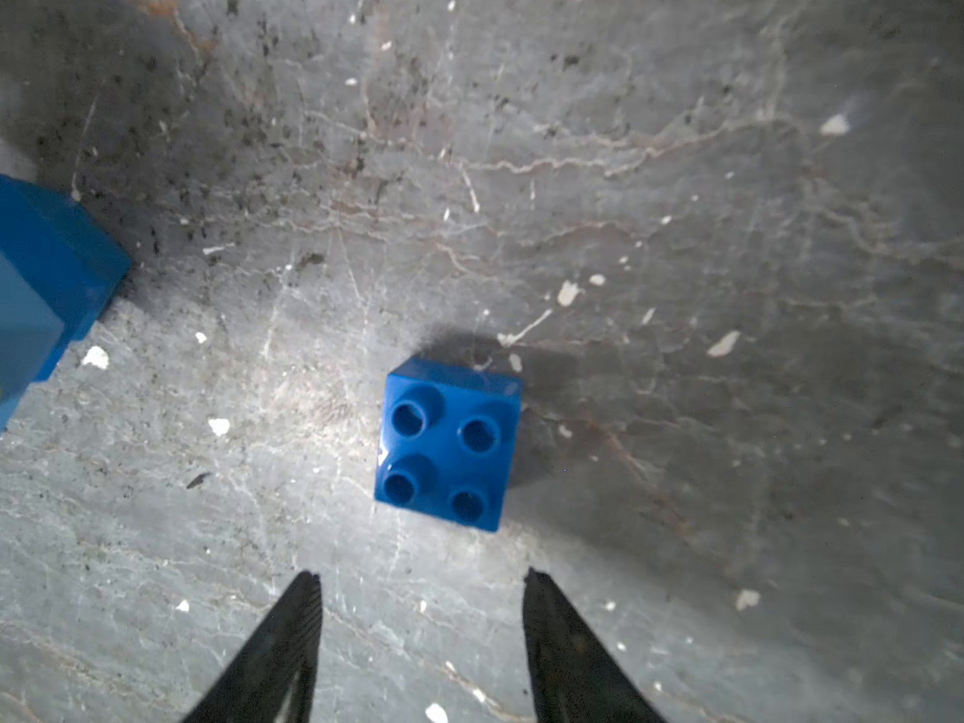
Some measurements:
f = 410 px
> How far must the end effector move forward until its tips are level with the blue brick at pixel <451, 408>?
17 millimeters
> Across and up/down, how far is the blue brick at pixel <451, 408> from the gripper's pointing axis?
5 millimeters to the right, 36 millimeters up
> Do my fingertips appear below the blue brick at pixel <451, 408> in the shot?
yes
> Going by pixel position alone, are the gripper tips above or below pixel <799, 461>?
below
